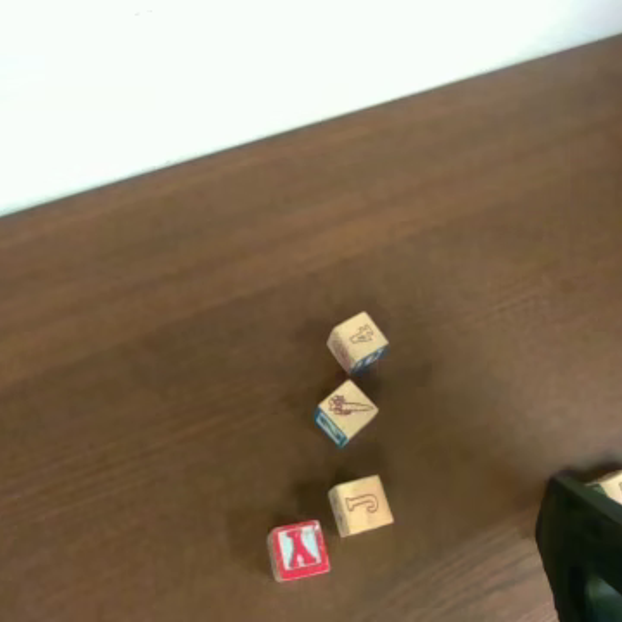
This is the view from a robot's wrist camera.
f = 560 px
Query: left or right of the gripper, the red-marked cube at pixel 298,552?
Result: I'd say right.
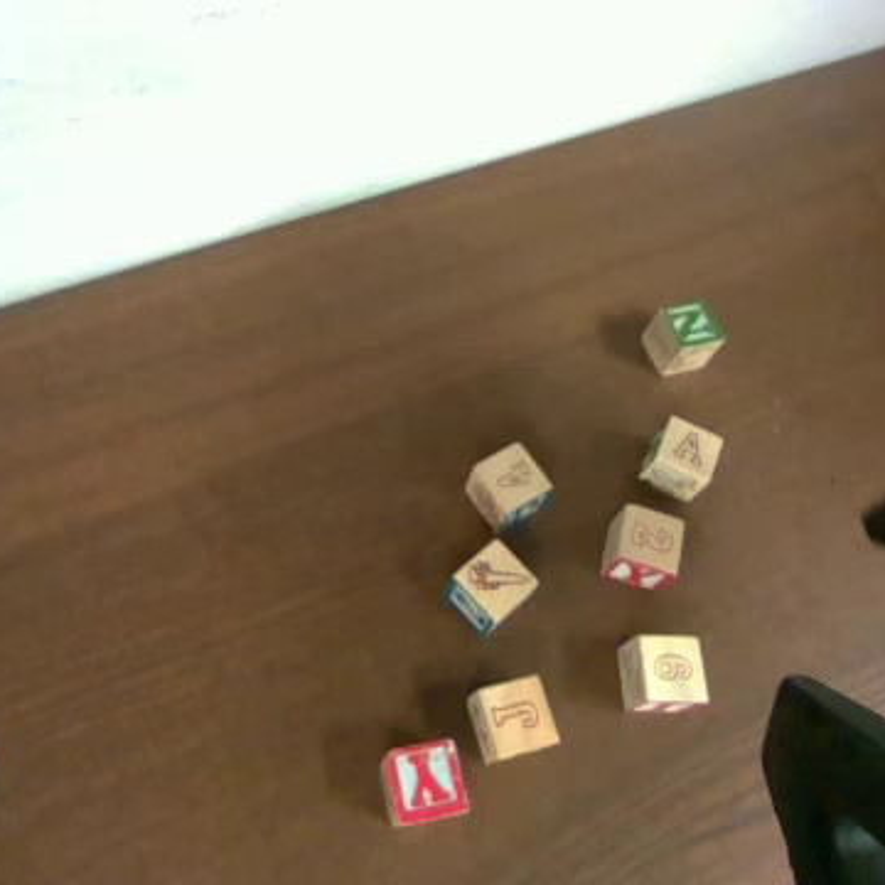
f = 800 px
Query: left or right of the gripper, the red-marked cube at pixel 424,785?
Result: I'd say right.
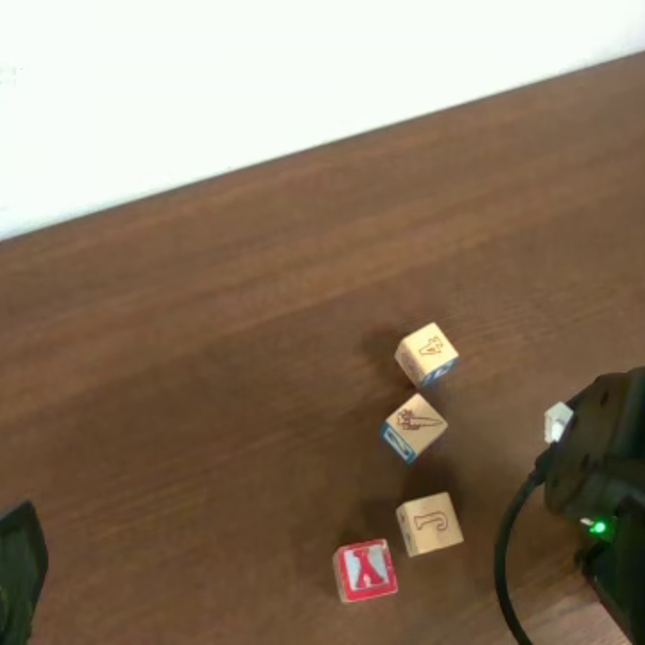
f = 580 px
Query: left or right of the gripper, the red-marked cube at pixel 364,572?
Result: I'd say right.
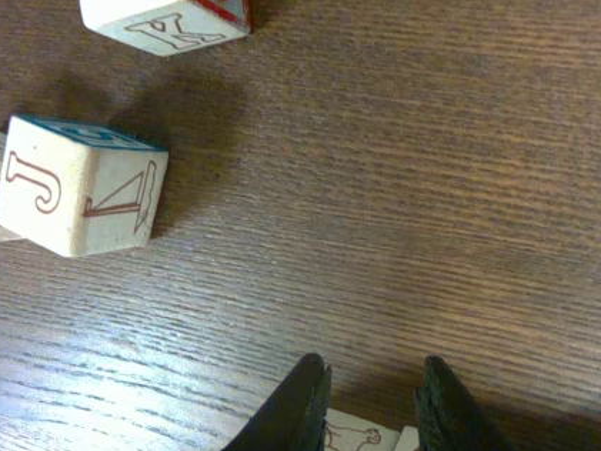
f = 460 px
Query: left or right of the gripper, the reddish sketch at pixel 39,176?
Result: I'd say left.
